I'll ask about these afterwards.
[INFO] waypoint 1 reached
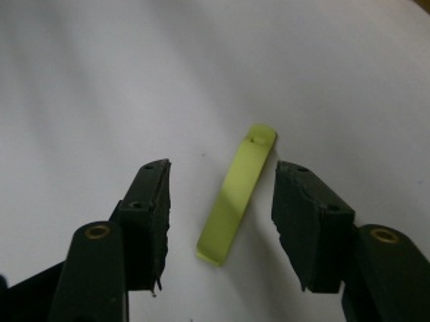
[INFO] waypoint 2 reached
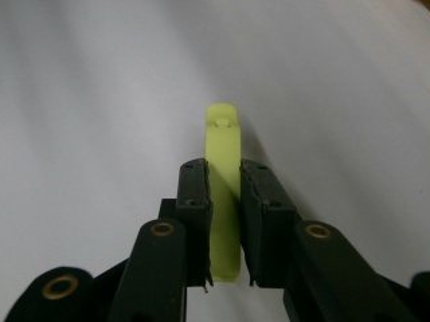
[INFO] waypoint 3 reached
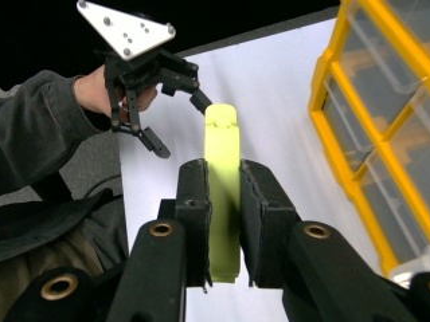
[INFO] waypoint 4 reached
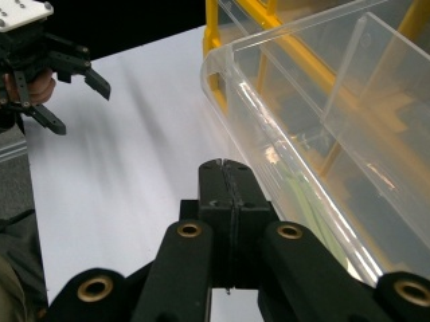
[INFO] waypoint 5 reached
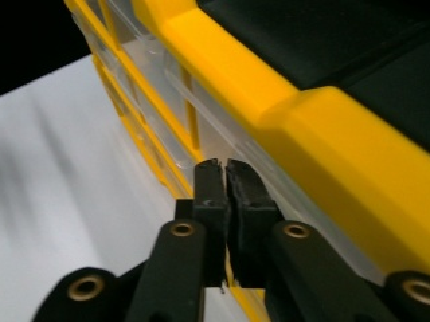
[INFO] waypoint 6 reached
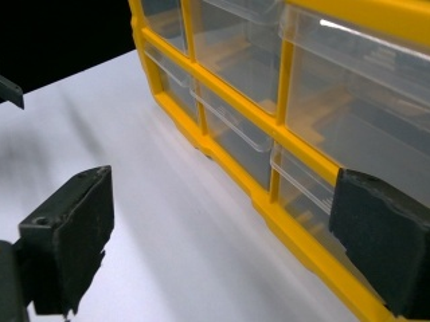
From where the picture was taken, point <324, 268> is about 23.6 cm away.
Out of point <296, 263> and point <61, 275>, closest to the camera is point <61, 275>.
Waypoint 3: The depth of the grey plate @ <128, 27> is 27.4 cm.
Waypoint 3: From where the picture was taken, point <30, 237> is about 42.5 cm away.
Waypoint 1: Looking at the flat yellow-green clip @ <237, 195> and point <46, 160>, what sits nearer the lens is the flat yellow-green clip @ <237, 195>.
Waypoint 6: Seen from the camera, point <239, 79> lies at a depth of 23.4 cm.
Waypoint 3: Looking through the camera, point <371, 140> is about 32.3 cm away.
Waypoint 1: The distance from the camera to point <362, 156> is 13.8 cm.
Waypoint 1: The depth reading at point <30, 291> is 5.8 cm.
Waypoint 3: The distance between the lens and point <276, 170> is 44.0 cm.
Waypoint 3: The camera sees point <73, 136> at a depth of 39.4 cm.
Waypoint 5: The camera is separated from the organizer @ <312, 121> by 6.4 cm.
